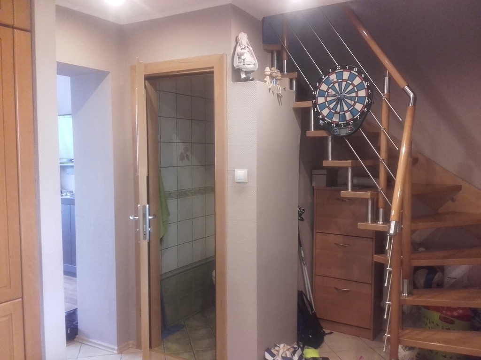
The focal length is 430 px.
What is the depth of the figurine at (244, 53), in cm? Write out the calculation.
Endpoints: (235, 38), (252, 79)
True span ≈ 28.1 cm
Span in pixels = √((252 - 235)² + (79 - 38)²) = 44 px
Distance = focal length × true span / span in pixels = 430 × 28.1 / 44 = 274.6 cm
